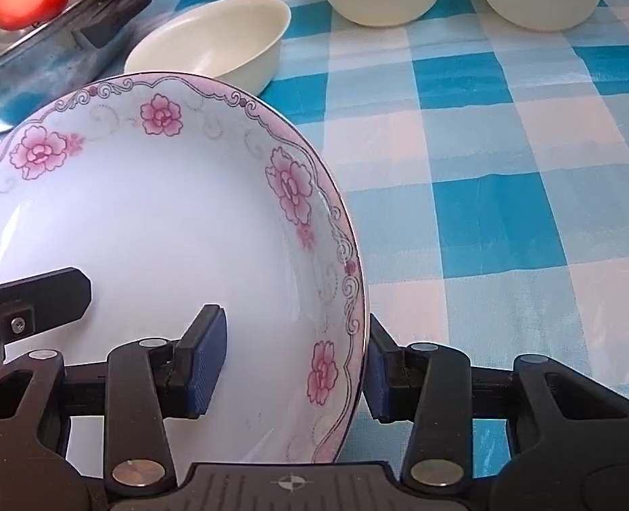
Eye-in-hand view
If I'm looking through this camera, how far away is the tablecloth near (563, 154)?
A. 231 mm B. 406 mm
Answer: A.
If I'm looking through this camera, how far away is point (291, 200)?
A. 147 mm B. 31 mm C. 67 mm D. 320 mm
Answer: A.
If I'm looking through this camera, how far away is point (627, 200)?
A. 376 mm B. 205 mm C. 689 mm D. 112 mm
Answer: B.
